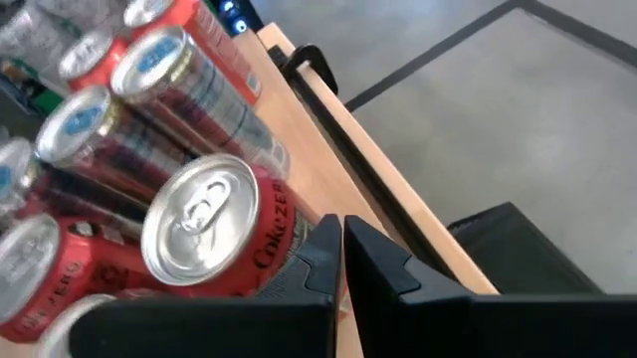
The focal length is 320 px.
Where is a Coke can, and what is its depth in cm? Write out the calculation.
Location: (92, 58)
Endpoints: (76, 90), (104, 32)
Size in pixels = sqrt((104 - 76)^2 + (90 - 32)^2) = 64 px
True size ≈ 5.3 cm
Distance from the camera = focal length * true size / size in pixels = 320 * 5.3 / 64 = 26.5 cm
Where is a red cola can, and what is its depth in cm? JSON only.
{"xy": [231, 222], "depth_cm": 12.2}
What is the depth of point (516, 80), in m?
1.319
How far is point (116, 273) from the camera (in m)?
0.169
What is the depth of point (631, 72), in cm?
116.5
